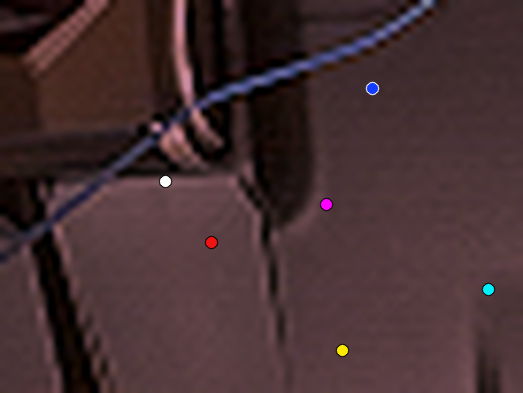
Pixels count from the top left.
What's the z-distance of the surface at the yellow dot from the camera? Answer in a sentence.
Its depth is about 0.463 m.
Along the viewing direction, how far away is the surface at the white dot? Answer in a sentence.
It's roughly 0.500 m from the lens.
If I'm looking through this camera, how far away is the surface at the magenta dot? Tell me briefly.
Somewhere near 0.448 m.
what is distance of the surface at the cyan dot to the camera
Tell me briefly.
0.441 m or so.
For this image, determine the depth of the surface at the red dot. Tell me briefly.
Estimated at 0.503 m.
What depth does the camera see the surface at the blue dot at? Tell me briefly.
0.429 m.
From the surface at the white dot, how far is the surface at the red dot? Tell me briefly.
Approximately 0.056 m.
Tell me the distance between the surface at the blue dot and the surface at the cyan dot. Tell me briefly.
Roughly 0.141 m in a straight line.
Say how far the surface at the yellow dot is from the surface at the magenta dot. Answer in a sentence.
The distance is about 0.098 m.
